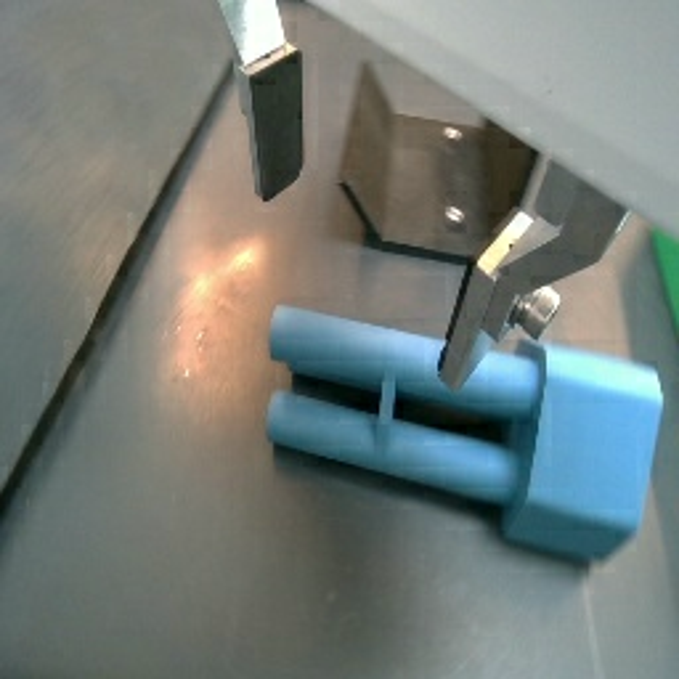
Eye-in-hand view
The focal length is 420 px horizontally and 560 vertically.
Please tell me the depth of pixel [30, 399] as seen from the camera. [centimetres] From the lens, pixel [30, 399] is about 18.9 centimetres away.
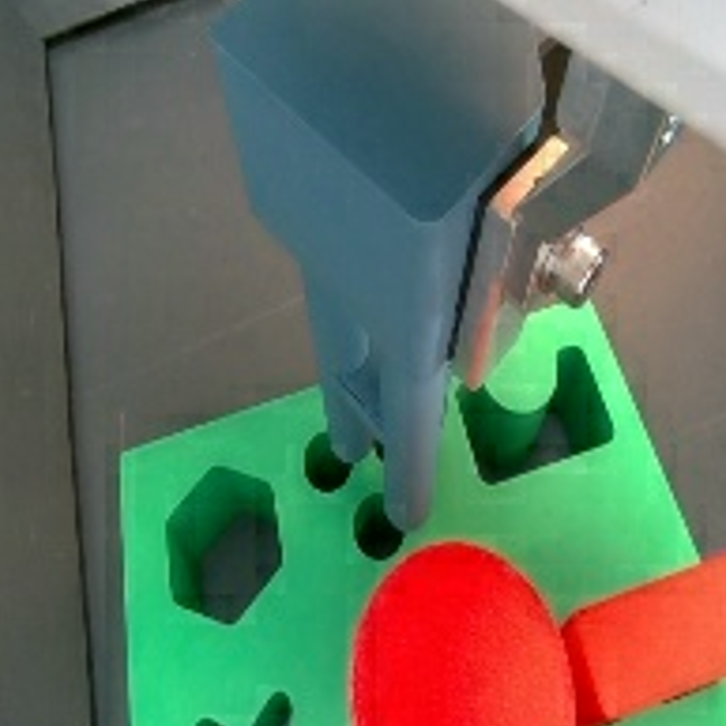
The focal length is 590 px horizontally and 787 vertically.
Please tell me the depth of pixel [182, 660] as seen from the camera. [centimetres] From the lens, pixel [182, 660] is about 23.3 centimetres away.
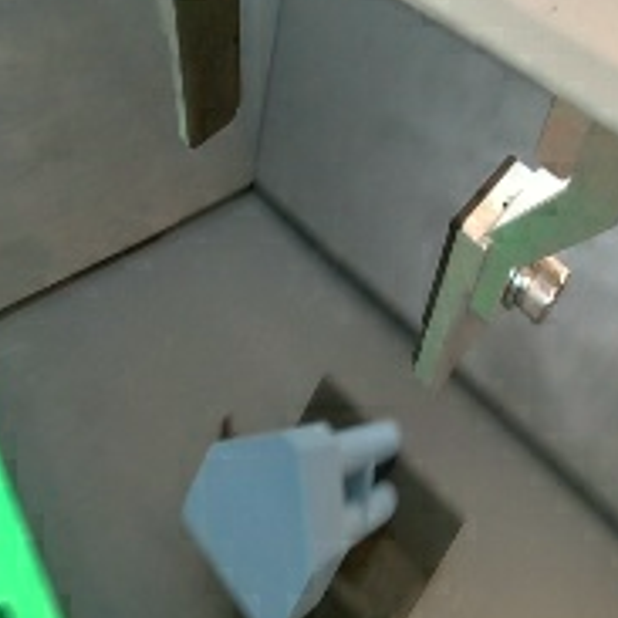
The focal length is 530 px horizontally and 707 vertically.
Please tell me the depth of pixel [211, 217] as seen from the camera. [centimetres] From the lens, pixel [211, 217] is about 53.1 centimetres away.
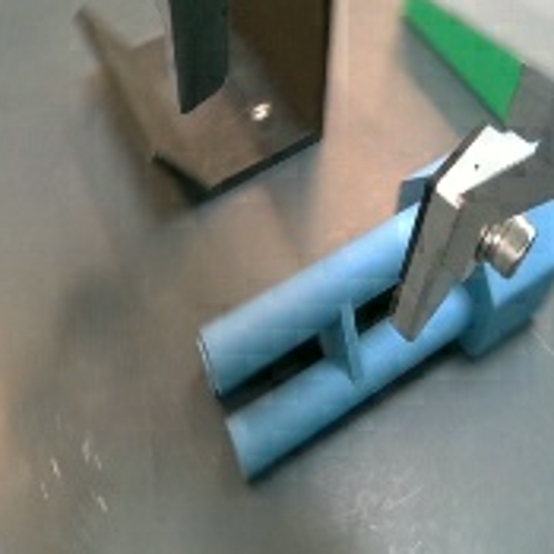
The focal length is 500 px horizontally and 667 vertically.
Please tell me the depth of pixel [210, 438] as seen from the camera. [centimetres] From the lens, pixel [210, 438] is about 20.5 centimetres away.
